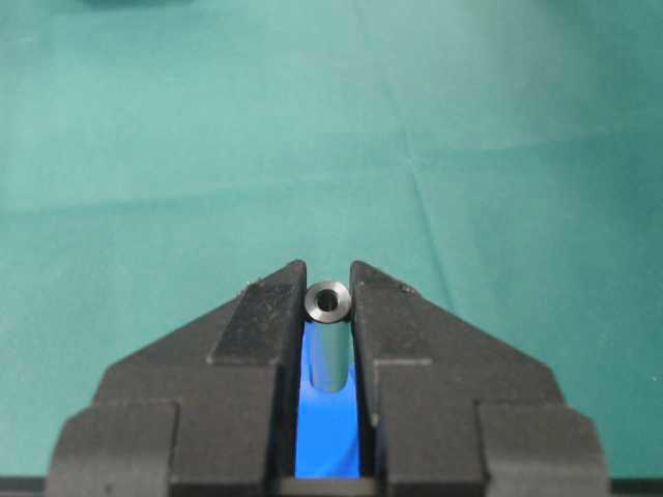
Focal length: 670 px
[request] Is the point at (329,430) or the spot at pixel (26,441) the nearer one?
[reply] The point at (329,430)
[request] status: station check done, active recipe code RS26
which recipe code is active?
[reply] The active recipe code is RS26.
[request] Depth to the spot at pixel (354,269), please. No need to be exact.
[reply] Roughly 14 centimetres
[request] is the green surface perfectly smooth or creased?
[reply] creased
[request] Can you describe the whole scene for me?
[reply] Two dark gripper fingers reach in from the bottom of the view, with a shiny metal cylinder with a hole in its end between them. A bright blue patch shows in the gap below it. Behind is a green cloth-like surface with visible crease lines.
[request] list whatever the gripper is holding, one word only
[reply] Shaft
[request] What's the length of the vector from the point at (329,430) to the spot at pixel (26,441)? No need to be exact.
[reply] Roughly 13 centimetres
[request] Can you tell how far the spot at pixel (367,211) is from the camera? No need to be exact.
[reply] Roughly 34 centimetres
